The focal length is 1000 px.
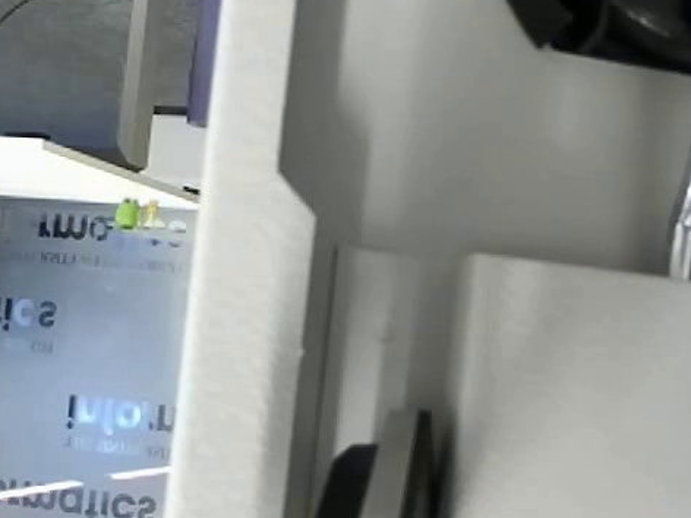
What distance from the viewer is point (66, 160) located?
2290 millimetres

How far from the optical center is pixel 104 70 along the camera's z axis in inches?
128.76

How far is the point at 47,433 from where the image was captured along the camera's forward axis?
3265mm

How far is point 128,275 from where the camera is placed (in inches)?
128.23

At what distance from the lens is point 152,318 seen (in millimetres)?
3201

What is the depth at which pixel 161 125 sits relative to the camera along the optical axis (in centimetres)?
334.7

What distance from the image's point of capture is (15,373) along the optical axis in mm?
3338

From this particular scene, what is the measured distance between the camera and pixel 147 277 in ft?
10.601
